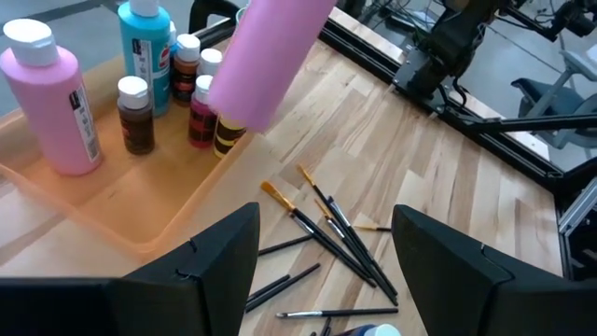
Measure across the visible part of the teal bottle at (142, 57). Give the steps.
True size ≈ 4.9 cm
Edges: (125, 60), (170, 54)
Size in pixels = √((170 - 125)² + (60 - 54)²) = 45 px
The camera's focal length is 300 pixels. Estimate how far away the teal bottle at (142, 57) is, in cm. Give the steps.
Depth = focal length · true size / size in pixels = 300 · 4.9 / 45 = 32.7 cm
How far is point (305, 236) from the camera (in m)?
0.38
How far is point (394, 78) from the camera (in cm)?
64.9
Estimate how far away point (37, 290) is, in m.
0.03
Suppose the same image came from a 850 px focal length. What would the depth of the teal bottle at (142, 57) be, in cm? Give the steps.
Depth = focal length · true size / size in pixels = 850 · 4.9 / 45 = 92.6 cm
